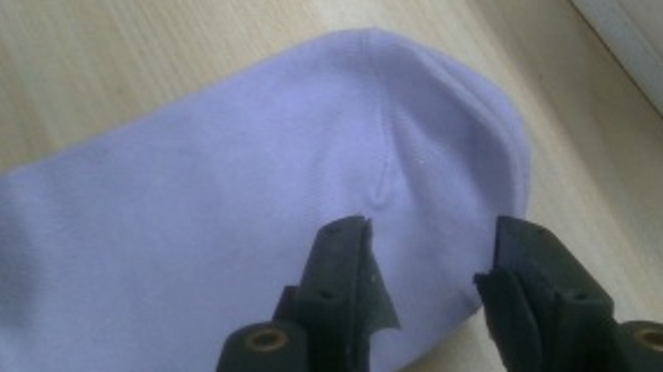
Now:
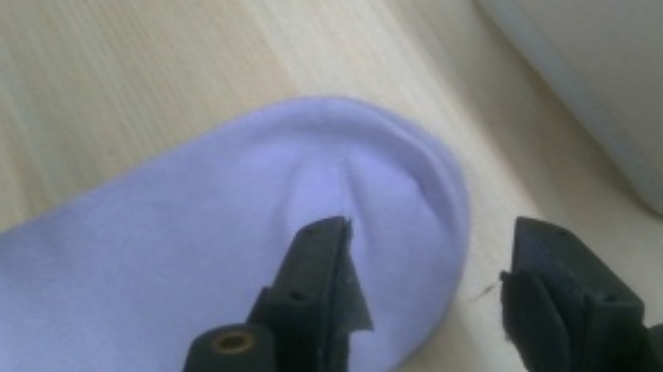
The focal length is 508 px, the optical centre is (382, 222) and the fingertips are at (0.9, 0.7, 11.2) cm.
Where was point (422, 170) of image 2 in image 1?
[475, 125]
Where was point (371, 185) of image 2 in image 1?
[418, 136]
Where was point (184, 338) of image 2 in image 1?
[209, 300]
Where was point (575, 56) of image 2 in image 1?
[639, 6]
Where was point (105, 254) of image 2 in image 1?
[120, 203]
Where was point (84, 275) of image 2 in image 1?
[97, 226]
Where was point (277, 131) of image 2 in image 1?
[315, 71]
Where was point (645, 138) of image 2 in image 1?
out of view
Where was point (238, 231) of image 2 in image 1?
[271, 184]
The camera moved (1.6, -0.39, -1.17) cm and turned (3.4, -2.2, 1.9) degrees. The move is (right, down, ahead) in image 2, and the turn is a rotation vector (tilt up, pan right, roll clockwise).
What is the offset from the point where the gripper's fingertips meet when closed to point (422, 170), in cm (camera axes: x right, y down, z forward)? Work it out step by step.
In image 1: (475, 125)
Lens distortion: small
Corrected for the turn = (475, 125) rotated by (-3.4, 2.2, -1.9) degrees = (492, 152)
Shift in x = 492 - 422 = 70 px
Pixels from centre = 492 - 382 = 110 px
Depth = (focal length · move right - pixels from centre · move ahead) / shift = (508 · 1.6 - 110 · (-1.17)) / 70 = (812.8 - (-128.7)) / 70 = 941.5 / 70 = 13.4 cm
Right of the camera = (x - centre x) · depth / focal length = (422 - 382) · 13.4 / 508 = 1.1 cm
Down from the camera = (y - centre y) · depth / focal length = (170 - 222) · 13.4 / 508 = -1.4 cm
Offset = (right, down, depth) - fingertips = (1.1, -1.4, 13.4) - (0.9, 0.7, 11.2) = (0.2, -2.1, 2.2) cm
Is that point where the fingertips would close? no
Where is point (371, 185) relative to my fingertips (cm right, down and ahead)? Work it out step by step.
In image 1: (418, 136)
Lens distortion: small
Corrected for the turn = (418, 136) rotated by (-3.4, 2.2, -1.9) degrees = (435, 165)
Shift in x = 435 - 371 = 64 px
Pixels from centre = 435 - 382 = 53 px
Depth = (focal length · move right - pixels from centre · move ahead) / shift = (508 · 1.6 - 53 · (-1.17)) / 64 = (812.8 - (-62.01)) / 64 = 874.81 / 64 = 13.7 cm
Right of the camera = (x - centre x) · depth / focal length = (371 - 382) · 13.7 / 508 = -0.3 cm
Down from the camera = (y - centre y) · depth / focal length = (185 - 222) · 13.7 / 508 = -1.0 cm
Offset = (right, down, depth) - fingertips = (-0.3, -1.0, 13.7) - (0.9, 0.7, 11.2) = (-1.2, -1.7, 2.5) cm
Is that point where the fingertips would close? no
